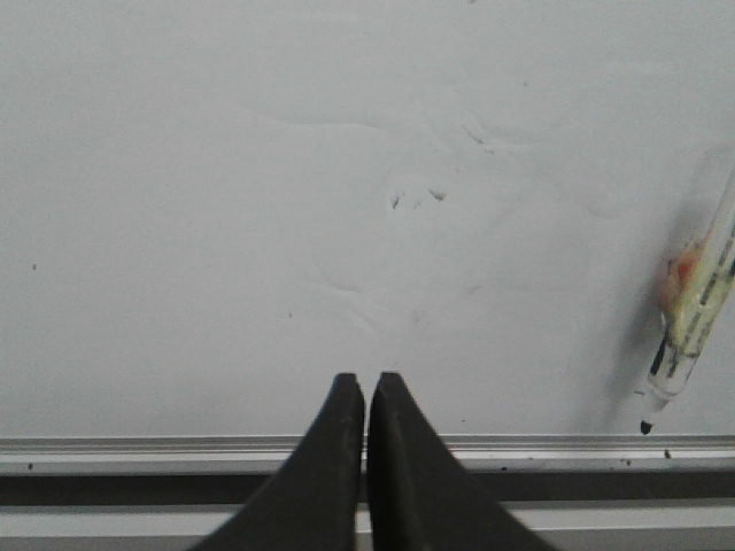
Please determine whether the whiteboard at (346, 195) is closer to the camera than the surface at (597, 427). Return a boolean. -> True
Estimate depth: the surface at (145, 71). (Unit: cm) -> 21.4 cm
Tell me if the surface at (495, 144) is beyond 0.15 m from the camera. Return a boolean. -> True
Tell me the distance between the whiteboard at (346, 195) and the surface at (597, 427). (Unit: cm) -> 16.8 cm
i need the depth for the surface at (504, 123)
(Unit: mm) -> 225 mm
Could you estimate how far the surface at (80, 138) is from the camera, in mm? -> 220 mm
